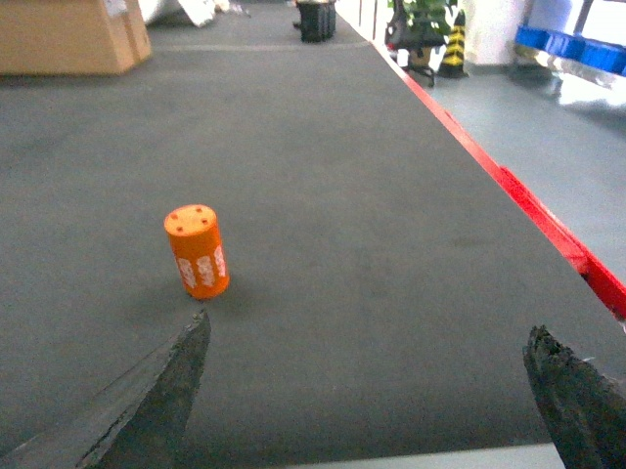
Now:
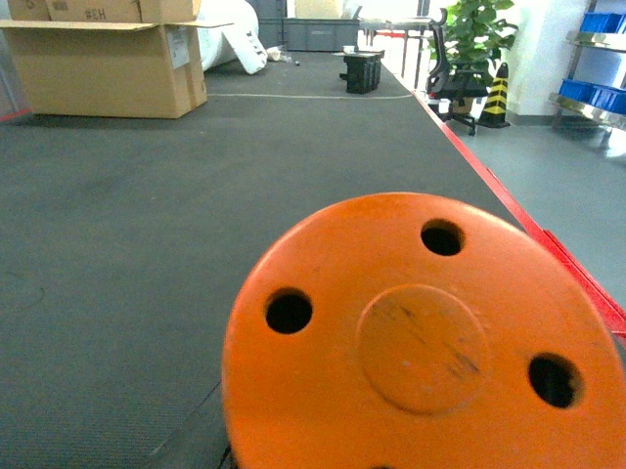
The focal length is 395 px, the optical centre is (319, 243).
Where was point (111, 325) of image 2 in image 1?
[63, 286]
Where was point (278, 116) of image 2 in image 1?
[230, 68]
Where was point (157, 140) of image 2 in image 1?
[100, 97]
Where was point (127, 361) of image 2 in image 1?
[84, 318]
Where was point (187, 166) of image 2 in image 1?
[135, 123]
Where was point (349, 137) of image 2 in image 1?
[306, 86]
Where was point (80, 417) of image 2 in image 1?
[38, 377]
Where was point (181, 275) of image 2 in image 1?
[136, 231]
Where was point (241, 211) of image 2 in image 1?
[196, 165]
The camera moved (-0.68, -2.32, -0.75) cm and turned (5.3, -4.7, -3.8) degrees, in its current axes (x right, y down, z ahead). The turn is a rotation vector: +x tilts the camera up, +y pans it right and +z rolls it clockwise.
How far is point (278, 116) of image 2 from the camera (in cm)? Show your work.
In image 1: (230, 68)
Lens distortion: small
With the camera's turn undone = (230, 68) rotated by (-5.3, 4.7, 3.8) degrees = (276, 108)
Parallax in y = 108 - 116 = -8 px, too small to triangulate
Depth by eye ~ 120.0 cm
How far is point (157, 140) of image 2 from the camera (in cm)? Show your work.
In image 1: (100, 97)
Lens distortion: small
With the camera's turn undone = (100, 97) rotated by (-5.3, 4.7, 3.8) degrees = (154, 130)
Parallax in y = 130 - 140 = -10 px
Pixels from centre = 130 - 243 = -113 px
Depth = (focal length * move down - pixels from centre * move ahead) / parallax = (395 * (-2.32) - (-113) * (-0.75)) / (-10) = (-916.4 - 84.75) / (-10) = -1001.15 / (-10) = 100.1 cm
